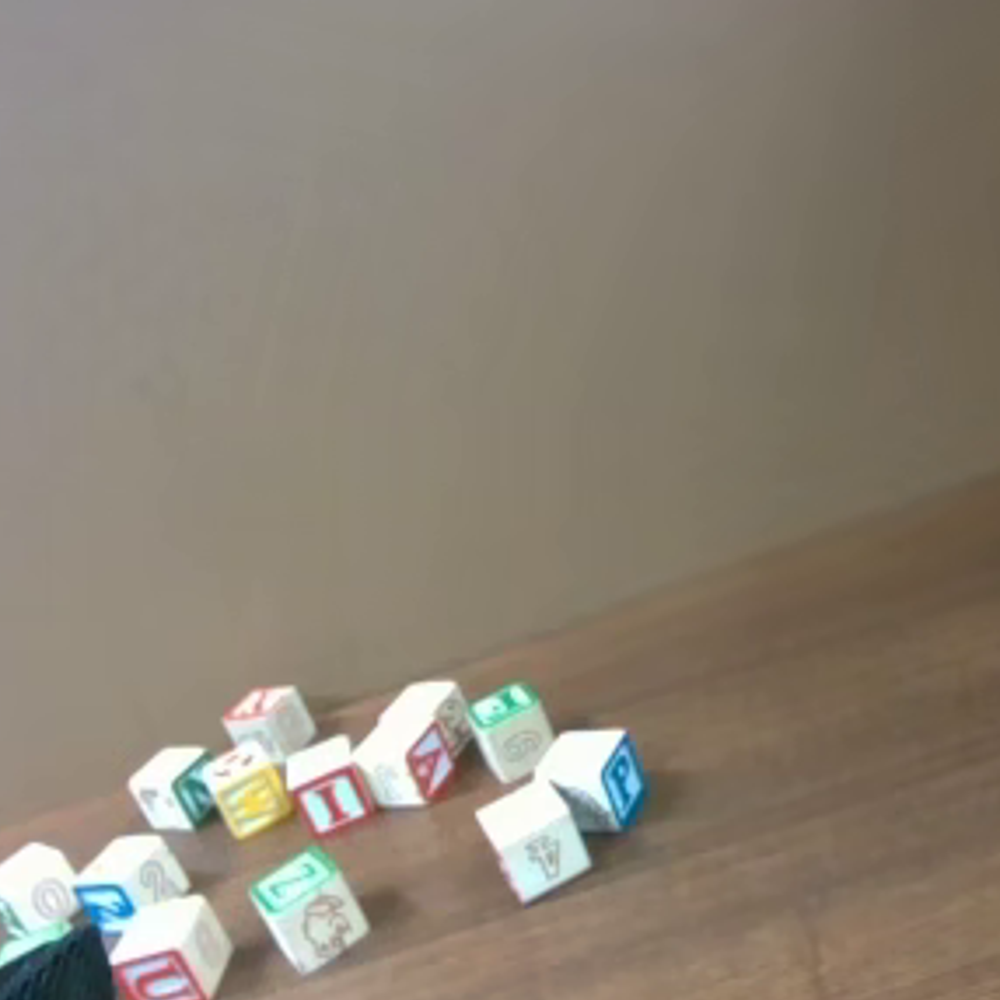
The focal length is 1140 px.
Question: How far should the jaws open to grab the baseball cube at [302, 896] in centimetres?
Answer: Approximately 3cm.

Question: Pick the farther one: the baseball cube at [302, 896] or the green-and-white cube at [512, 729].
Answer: The green-and-white cube is the more distant one.

